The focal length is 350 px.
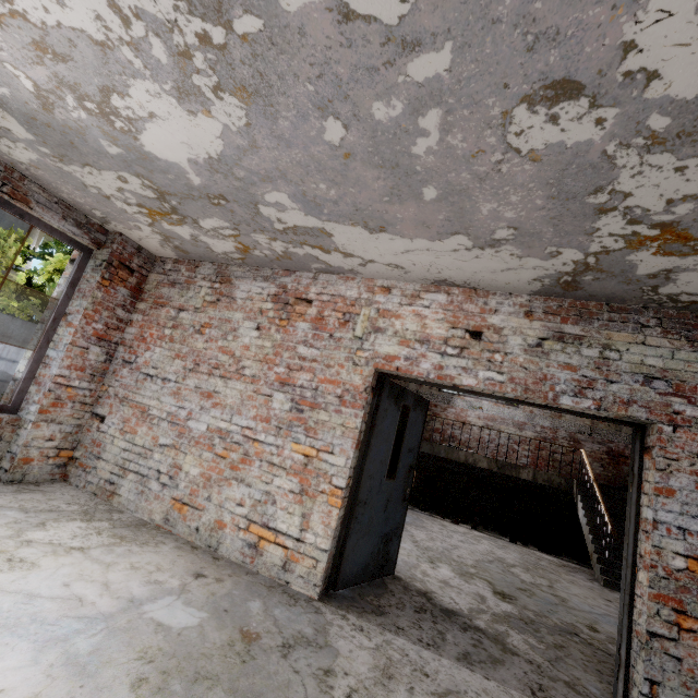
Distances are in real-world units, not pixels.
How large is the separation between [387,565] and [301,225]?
392 cm

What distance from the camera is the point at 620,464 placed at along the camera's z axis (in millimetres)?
10117

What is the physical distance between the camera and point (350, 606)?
10.5 feet

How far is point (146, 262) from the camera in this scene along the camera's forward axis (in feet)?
16.3

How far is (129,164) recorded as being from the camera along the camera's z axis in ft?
9.90

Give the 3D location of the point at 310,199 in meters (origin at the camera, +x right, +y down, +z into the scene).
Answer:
(-0.31, -1.22, 2.83)

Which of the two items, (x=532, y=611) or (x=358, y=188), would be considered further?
(x=532, y=611)

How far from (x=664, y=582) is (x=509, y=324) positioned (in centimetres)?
223

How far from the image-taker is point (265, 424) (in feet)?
12.5

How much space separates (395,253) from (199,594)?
3312 millimetres

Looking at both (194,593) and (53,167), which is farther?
(53,167)

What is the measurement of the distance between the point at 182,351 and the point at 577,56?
4.45 metres

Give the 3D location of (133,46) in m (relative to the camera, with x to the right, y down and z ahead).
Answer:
(-1.18, -1.66, 1.92)

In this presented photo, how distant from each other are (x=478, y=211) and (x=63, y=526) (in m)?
4.51

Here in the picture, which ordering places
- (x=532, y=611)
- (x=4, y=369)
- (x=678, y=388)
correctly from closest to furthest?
(x=678, y=388)
(x=532, y=611)
(x=4, y=369)

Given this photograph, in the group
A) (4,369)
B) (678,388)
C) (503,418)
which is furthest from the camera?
(4,369)

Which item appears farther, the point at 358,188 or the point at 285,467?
the point at 285,467

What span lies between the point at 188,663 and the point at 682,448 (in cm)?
375

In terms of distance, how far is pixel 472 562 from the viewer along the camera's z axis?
224 inches

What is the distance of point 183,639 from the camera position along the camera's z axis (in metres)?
2.21

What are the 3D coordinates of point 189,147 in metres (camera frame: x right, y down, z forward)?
(-1.19, -1.50, 2.61)

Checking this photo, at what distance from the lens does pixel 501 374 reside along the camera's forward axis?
10.7ft

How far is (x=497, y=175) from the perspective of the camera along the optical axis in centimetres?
212
